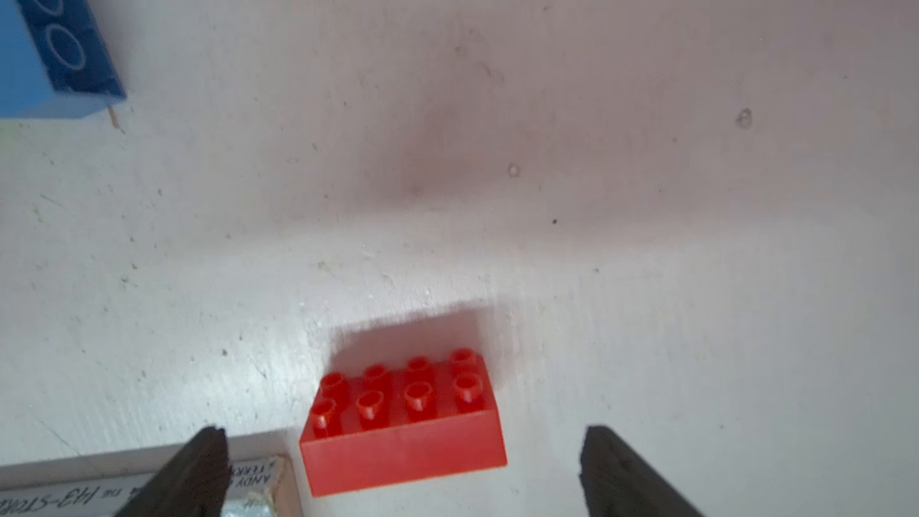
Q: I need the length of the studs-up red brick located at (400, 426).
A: 6 cm
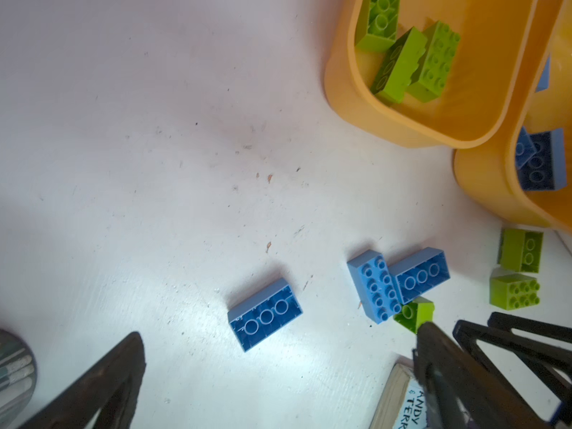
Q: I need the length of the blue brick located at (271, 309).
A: 6 cm
